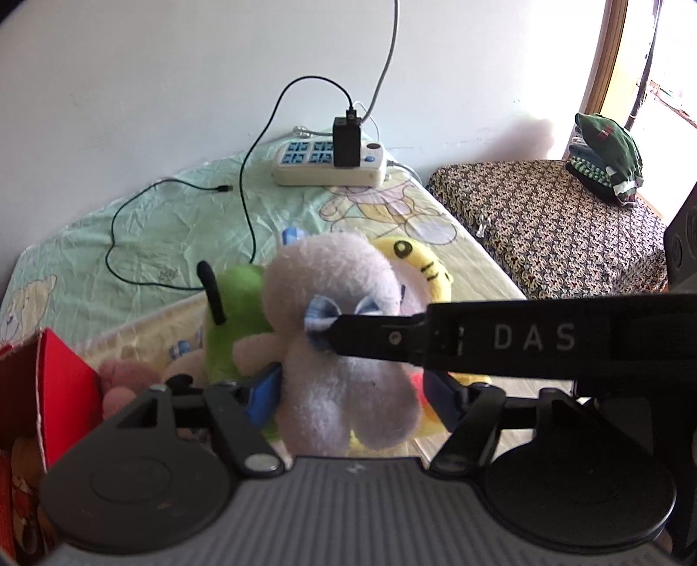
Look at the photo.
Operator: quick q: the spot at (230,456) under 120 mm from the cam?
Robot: yes
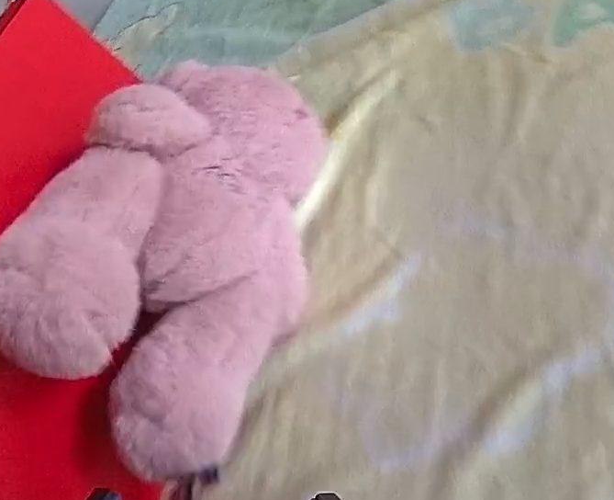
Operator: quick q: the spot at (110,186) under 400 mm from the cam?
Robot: yes
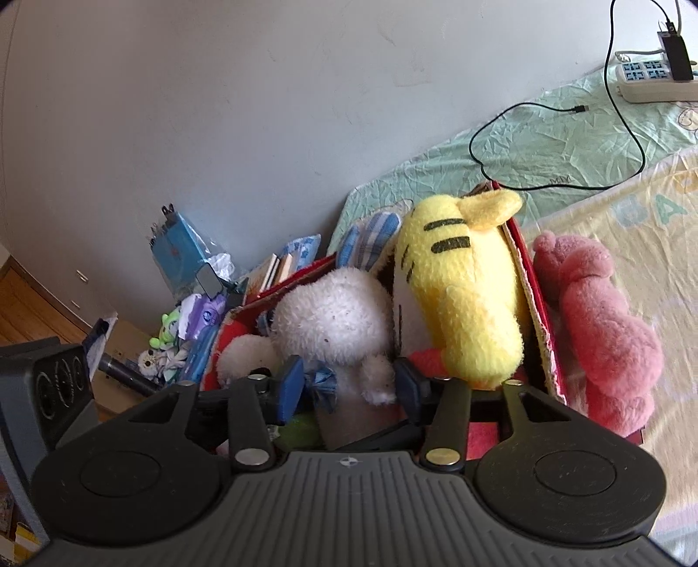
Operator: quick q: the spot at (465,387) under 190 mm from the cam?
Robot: yes
